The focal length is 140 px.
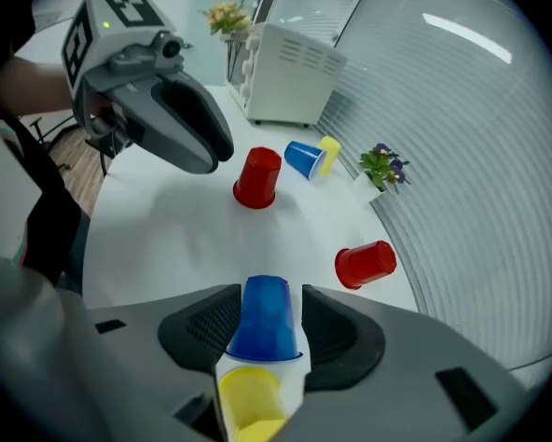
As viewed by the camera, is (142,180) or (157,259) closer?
(157,259)

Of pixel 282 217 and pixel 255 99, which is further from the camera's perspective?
pixel 255 99

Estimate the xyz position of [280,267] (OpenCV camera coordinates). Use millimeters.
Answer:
(6, 65, 192)

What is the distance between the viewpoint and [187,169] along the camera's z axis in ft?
0.303

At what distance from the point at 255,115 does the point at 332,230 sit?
0.358 m

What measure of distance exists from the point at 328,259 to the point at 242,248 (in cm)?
13.9

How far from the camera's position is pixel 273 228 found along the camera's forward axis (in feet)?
0.713

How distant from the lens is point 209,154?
3.62 inches

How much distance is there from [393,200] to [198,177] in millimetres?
464

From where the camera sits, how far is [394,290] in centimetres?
23.8

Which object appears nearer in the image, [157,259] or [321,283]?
[157,259]

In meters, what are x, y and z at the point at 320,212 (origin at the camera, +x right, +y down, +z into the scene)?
(0.086, -0.017, 0.267)

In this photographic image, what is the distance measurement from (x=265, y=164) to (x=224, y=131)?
65 millimetres

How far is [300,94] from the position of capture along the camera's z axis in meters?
0.310

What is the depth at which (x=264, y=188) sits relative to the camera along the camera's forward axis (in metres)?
0.195

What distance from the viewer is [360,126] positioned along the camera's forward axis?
349mm

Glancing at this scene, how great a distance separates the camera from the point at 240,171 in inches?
9.98
